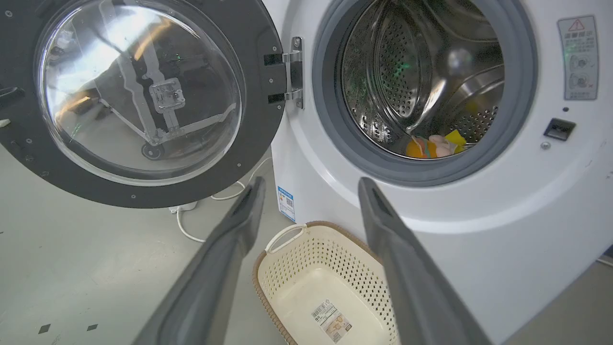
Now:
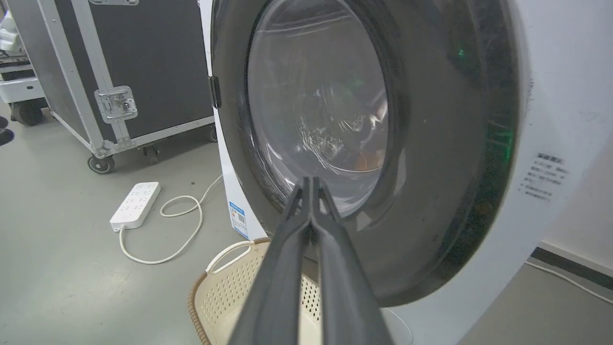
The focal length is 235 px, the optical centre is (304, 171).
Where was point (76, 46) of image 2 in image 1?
hidden
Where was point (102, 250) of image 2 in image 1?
[162, 230]
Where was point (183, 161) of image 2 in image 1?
hidden
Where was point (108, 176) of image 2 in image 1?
[159, 162]
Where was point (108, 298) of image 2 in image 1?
[173, 272]
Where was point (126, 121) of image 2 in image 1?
[175, 111]
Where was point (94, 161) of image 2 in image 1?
[147, 148]
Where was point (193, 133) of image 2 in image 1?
hidden
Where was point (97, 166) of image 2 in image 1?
[150, 152]
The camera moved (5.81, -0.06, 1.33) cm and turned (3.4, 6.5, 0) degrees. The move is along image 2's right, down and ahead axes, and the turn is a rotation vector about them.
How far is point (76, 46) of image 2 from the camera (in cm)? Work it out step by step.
Same point in image 1: hidden, so can't triangulate
Depth by eye ≈ 73.0 cm
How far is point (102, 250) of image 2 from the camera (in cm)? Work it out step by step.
Same point in image 1: (162, 230)
Lens distortion: too large to triangulate
Depth by eye ≈ 69.2 cm
